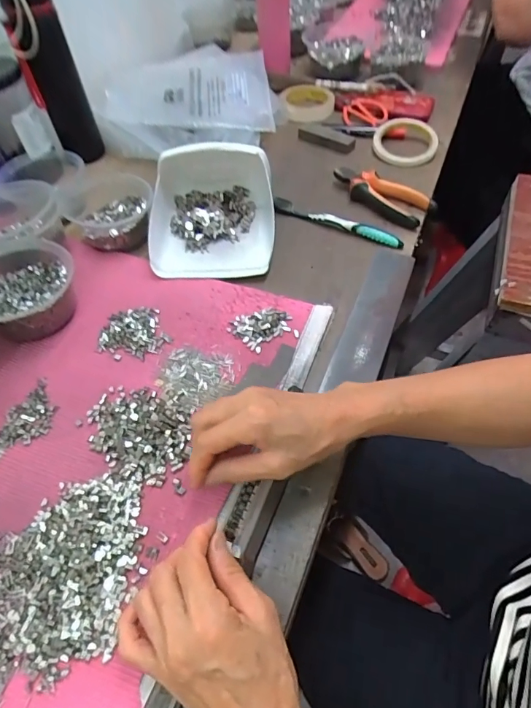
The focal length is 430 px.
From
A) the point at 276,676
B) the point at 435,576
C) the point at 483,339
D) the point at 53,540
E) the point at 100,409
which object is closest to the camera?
the point at 276,676

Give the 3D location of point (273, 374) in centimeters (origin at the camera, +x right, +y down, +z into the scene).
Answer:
(0.8, 2.0, 42.7)

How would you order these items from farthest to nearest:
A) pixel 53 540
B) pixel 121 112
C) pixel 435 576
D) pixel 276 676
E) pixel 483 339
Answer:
pixel 121 112 → pixel 483 339 → pixel 435 576 → pixel 53 540 → pixel 276 676

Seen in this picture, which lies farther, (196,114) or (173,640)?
(196,114)

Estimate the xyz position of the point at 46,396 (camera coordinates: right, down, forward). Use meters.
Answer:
(-0.215, 0.042, 0.419)

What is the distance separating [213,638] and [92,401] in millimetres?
250

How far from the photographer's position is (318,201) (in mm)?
601

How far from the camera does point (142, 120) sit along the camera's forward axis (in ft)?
2.22

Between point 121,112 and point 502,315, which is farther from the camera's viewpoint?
point 121,112

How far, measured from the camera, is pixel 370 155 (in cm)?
68.7

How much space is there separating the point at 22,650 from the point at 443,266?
1368mm

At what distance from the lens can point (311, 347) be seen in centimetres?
44.2

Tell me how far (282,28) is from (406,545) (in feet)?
3.02

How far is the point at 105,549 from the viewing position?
13.02 inches

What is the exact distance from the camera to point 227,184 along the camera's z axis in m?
0.59

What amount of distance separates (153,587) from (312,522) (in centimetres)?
13.5

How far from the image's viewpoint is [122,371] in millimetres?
435

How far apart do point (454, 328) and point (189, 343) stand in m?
0.75

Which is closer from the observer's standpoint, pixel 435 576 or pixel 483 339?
pixel 435 576

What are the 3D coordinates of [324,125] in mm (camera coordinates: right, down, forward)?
(101, -387, 725)

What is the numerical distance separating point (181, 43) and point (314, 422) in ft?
3.25

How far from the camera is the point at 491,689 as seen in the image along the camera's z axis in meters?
0.34

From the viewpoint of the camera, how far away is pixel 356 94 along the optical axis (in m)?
0.77
